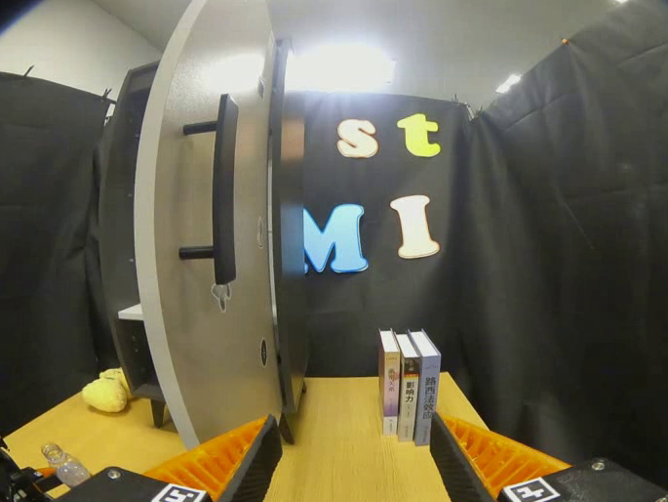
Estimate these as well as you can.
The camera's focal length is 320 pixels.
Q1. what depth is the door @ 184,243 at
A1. 186 millimeters.

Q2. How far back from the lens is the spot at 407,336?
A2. 598 millimeters.

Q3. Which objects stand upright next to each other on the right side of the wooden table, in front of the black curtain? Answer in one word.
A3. Books

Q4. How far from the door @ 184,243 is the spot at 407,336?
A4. 519 millimeters.

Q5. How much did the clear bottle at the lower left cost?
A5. Can't tell from the photo

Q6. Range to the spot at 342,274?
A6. 1056 millimeters.

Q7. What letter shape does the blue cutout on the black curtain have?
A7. A capital M

